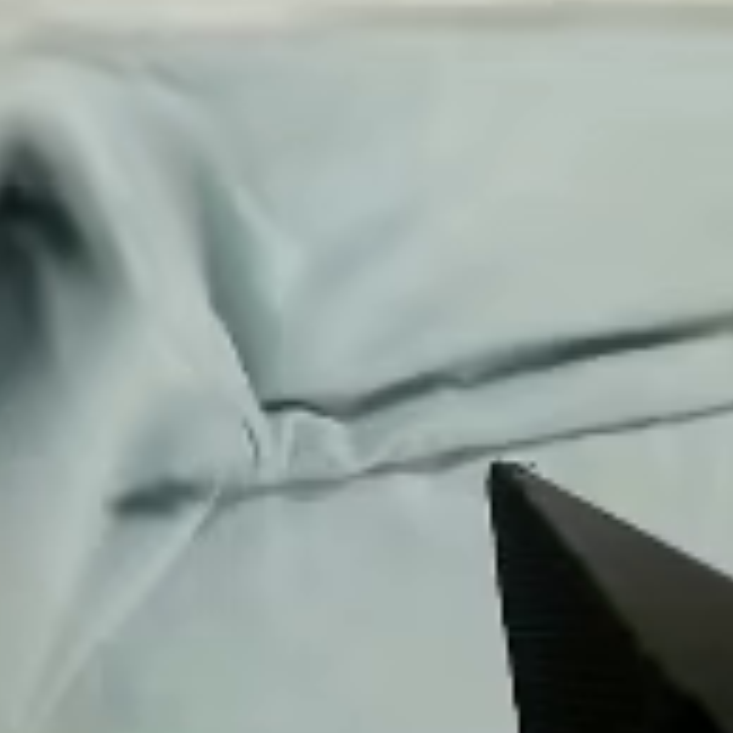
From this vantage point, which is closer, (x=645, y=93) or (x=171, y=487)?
(x=171, y=487)

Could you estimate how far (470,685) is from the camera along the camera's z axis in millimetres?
412

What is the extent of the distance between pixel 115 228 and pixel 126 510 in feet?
0.236

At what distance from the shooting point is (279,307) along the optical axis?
370 millimetres

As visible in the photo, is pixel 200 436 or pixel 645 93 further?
pixel 645 93

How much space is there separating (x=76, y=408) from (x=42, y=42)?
0.092 meters

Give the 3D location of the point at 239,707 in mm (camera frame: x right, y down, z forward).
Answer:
(-34, 91, 364)

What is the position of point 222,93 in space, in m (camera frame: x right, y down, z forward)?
(-0.038, -0.073, 0.359)

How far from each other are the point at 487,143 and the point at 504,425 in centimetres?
8.6

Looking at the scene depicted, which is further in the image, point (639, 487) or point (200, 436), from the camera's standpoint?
point (639, 487)

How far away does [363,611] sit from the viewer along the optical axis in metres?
0.388

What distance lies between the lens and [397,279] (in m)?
0.395

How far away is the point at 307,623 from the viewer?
1.237ft

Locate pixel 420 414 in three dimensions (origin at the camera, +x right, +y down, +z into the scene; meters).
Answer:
(0.015, 0.014, 0.400)

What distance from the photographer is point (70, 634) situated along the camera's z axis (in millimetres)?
334

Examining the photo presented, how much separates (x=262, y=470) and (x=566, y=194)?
0.460 ft

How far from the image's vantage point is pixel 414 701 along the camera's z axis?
40.0cm

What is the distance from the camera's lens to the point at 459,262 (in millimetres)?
409

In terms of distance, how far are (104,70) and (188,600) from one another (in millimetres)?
139

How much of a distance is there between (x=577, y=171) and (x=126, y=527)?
7.44 inches

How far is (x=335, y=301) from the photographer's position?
0.382 meters
